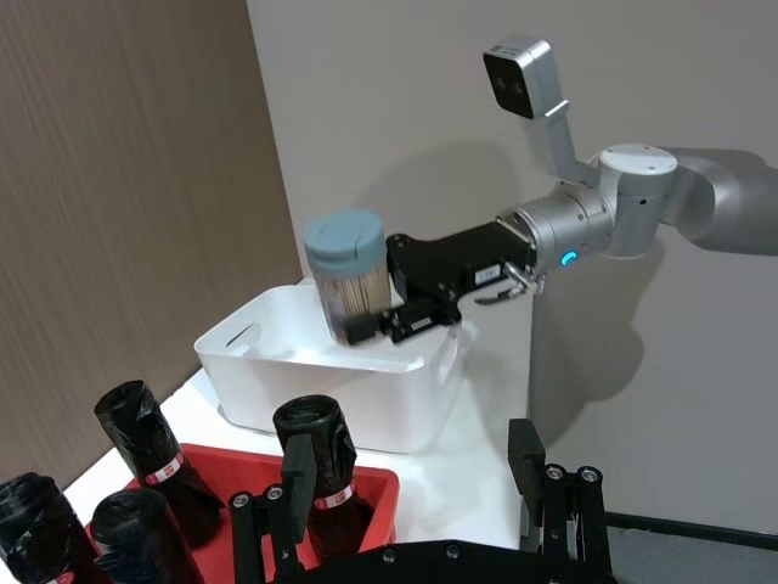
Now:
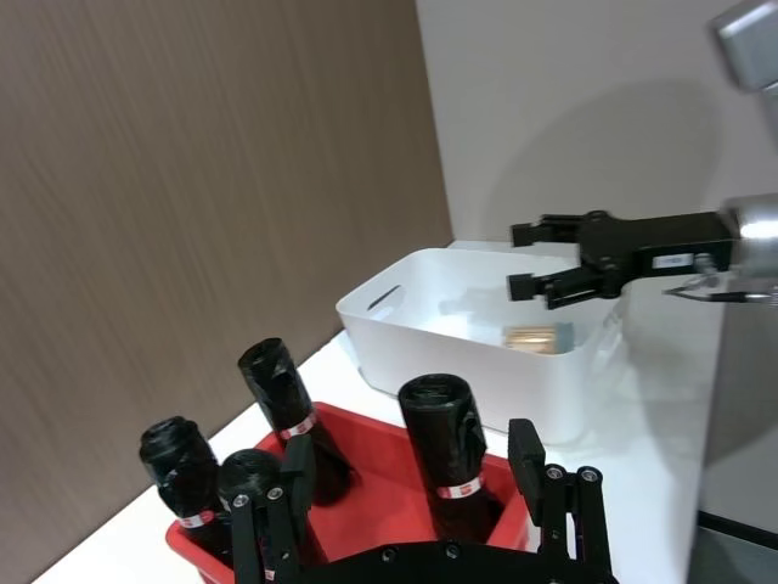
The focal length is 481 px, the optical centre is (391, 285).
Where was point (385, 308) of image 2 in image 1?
[243, 345]
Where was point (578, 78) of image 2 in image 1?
[407, 134]
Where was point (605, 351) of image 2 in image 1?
[445, 366]
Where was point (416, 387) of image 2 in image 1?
[289, 409]
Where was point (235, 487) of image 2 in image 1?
[115, 528]
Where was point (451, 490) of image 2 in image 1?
[327, 501]
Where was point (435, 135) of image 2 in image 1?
[282, 178]
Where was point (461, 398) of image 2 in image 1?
[331, 413]
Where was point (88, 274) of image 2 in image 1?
out of view
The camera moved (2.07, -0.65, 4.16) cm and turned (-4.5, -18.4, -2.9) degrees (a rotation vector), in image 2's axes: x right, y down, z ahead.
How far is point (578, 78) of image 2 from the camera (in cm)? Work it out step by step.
Match in image 1: (407, 134)
Lens distortion: small
Corrected for the turn = (407, 134) rotated by (4.5, 18.4, 2.9) degrees = (582, 84)
Parallax in y = 84 - 78 = 6 px, too small to triangulate
Estimated depth: about 75.4 cm
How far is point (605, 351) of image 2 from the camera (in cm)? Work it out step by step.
Match in image 1: (445, 366)
Lens distortion: small
Corrected for the turn = (445, 366) rotated by (4.5, 18.4, 2.9) degrees = (608, 340)
Parallax in y = 340 - 351 = -11 px
Pixels from centre = 340 - 285 = 55 px
Depth = (focal length * move down - pixels from centre * move ahead) / parallax = (481 * (-0.65) - 55 * 4.16) / (-11) = (-312.65 - 228.8) / (-11) = -541.45 / (-11) = 49.2 cm
